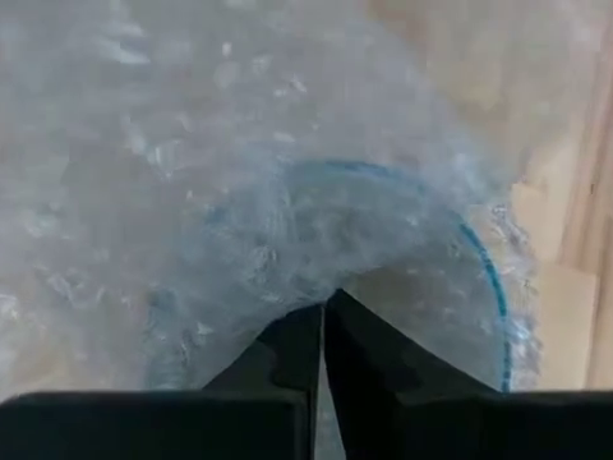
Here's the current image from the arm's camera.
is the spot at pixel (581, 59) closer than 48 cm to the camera Yes
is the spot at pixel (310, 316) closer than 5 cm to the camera No
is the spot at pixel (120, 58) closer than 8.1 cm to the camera No
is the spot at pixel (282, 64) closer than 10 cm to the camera No
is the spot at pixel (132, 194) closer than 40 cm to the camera Yes
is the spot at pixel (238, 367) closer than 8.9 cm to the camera Yes
